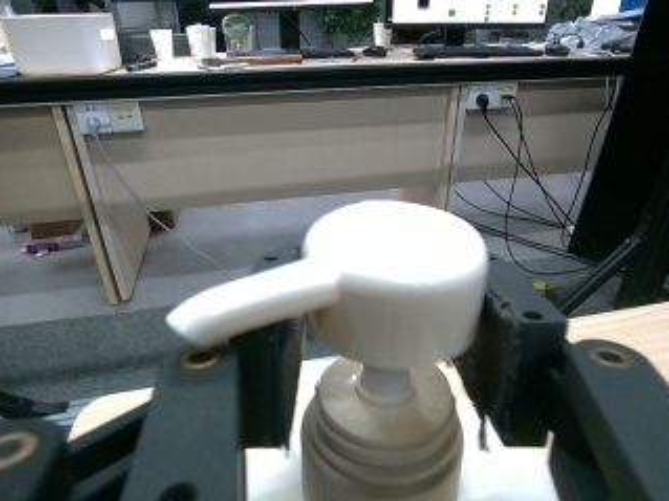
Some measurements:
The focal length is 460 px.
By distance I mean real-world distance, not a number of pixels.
[request] Estimate the distance that separates pixel <273, 229> and pixel <420, 126>.
[reply] The actual distance between pixel <273, 229> and pixel <420, 126> is close to 0.9 m.
[request] What's the depth of pixel <36, 191> in this frame?
[reply] In this image, the depth of pixel <36, 191> is roughly 1.4 m.
[request] Quick one: pixel <273, 229> nearer the lens than pixel <332, 149>? Yes or no?
[reply] no
[request] From this vantage point, how far off is pixel <275, 175>?
[reply] Along the camera's viewing axis, pixel <275, 175> is 1.5 m out.
[request] What's the distance to pixel <311, 223> from the camera position?
[reply] Looking through the camera, pixel <311, 223> is about 2.2 m away.
